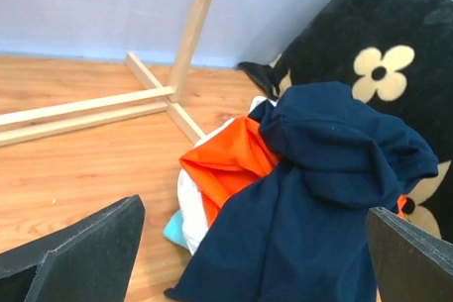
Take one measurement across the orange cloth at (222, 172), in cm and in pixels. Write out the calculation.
Actual span: about 8.6 cm
Endpoints: (199, 189), (263, 144)
Span in pixels = sqrt((263 - 199)^2 + (189 - 144)^2) = 78 px
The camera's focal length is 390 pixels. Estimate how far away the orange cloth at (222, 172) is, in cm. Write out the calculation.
Depth = focal length * actual span / span in pixels = 390 * 8.6 / 78 = 43.0 cm
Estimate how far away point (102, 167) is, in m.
0.52
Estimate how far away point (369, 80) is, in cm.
64.0
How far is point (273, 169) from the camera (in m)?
0.42
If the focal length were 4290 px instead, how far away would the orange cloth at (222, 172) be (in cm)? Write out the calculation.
Depth = focal length * actual span / span in pixels = 4290 * 8.6 / 78 = 473.0 cm
